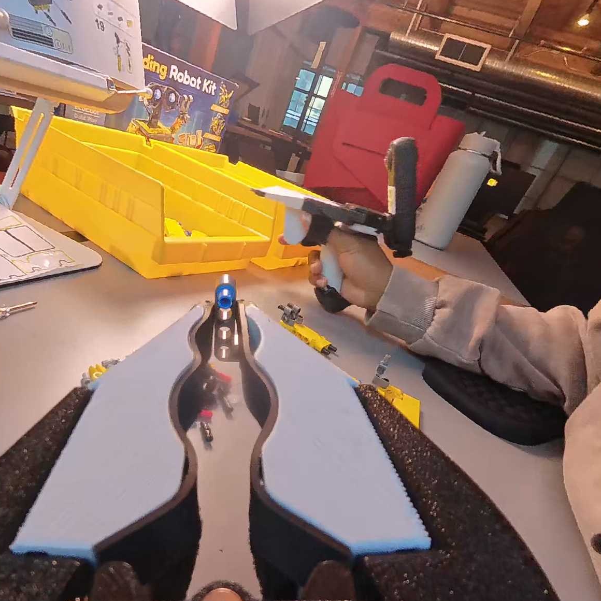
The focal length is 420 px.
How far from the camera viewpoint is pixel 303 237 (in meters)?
0.530

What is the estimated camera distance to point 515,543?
0.067 metres

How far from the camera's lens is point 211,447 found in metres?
0.246

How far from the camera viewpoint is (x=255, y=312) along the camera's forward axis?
0.127 meters

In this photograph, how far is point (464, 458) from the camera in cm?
36.1

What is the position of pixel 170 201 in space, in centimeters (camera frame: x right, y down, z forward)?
(-21.2, -15.1, 64.7)

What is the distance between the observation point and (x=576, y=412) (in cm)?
43.1

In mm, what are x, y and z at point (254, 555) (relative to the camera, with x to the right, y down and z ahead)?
(-24, 124, 188)

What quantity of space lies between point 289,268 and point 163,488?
624mm

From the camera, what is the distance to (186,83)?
2.315ft

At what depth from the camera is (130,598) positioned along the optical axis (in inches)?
1.93

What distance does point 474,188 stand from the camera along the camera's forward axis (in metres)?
1.037

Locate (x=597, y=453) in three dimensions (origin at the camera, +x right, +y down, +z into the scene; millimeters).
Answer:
(231, 127, 369)
